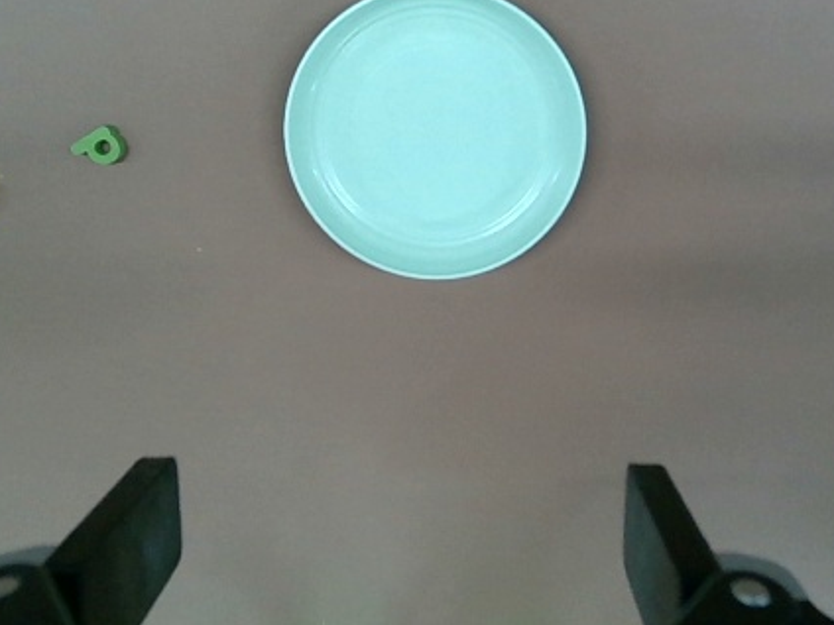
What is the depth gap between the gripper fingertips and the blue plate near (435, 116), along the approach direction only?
0.364 m
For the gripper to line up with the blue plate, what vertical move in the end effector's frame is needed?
Up by 0.077 m
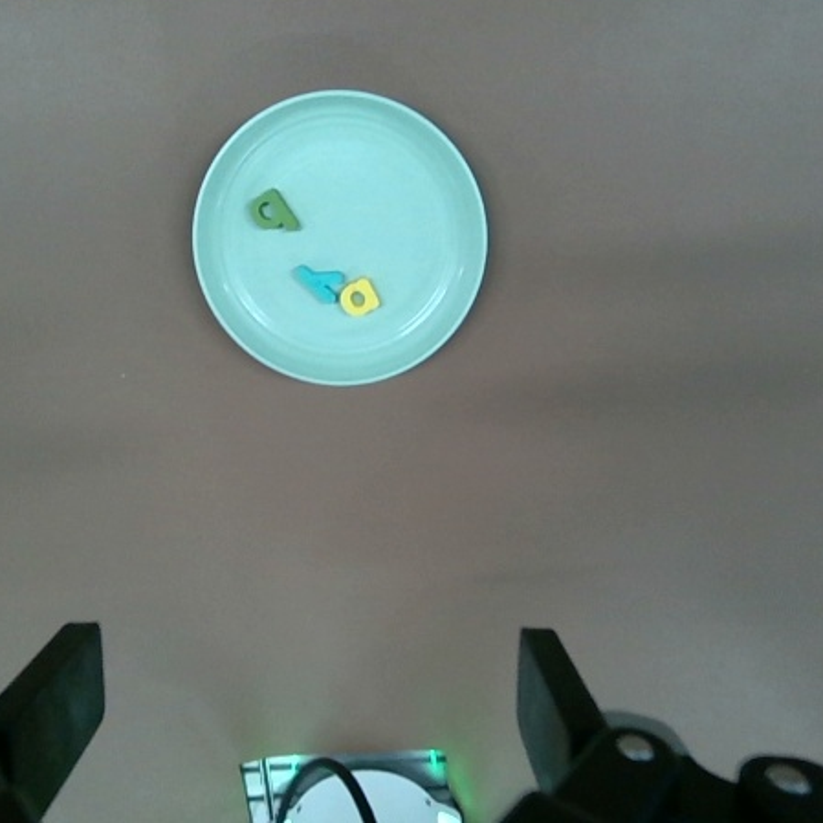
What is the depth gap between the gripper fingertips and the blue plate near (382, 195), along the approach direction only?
0.341 m
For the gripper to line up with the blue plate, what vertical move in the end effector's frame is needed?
Up by 0.152 m
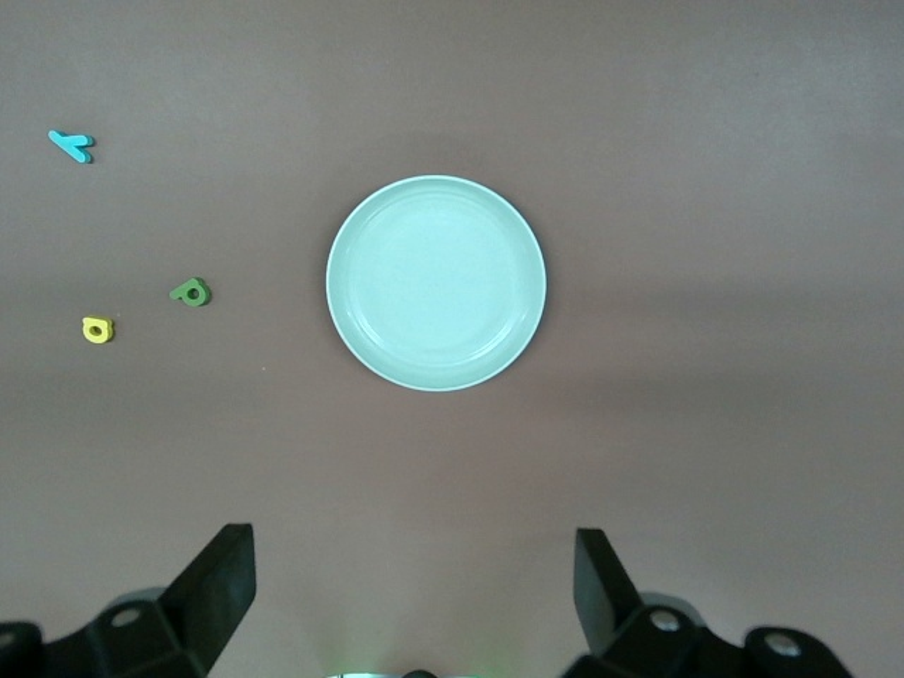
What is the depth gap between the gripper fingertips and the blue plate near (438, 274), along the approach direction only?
0.358 m
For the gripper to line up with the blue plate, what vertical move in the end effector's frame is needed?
Up by 0.081 m
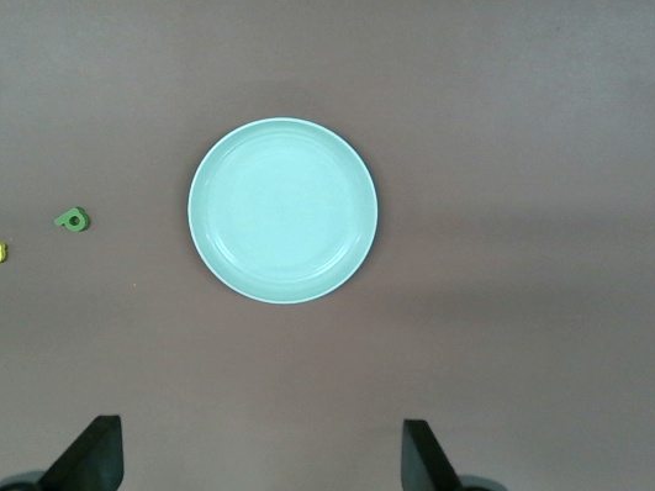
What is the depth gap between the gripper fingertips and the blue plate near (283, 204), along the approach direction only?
0.364 m
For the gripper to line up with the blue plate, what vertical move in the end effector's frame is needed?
Up by 0.074 m
